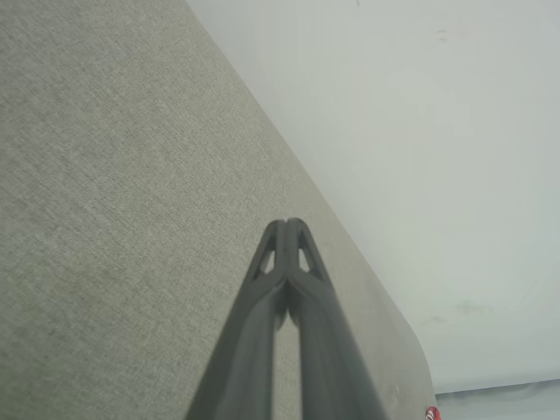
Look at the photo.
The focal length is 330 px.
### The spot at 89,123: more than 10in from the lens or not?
no

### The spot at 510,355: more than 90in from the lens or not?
no

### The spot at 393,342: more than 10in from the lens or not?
yes

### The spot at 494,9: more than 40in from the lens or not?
no

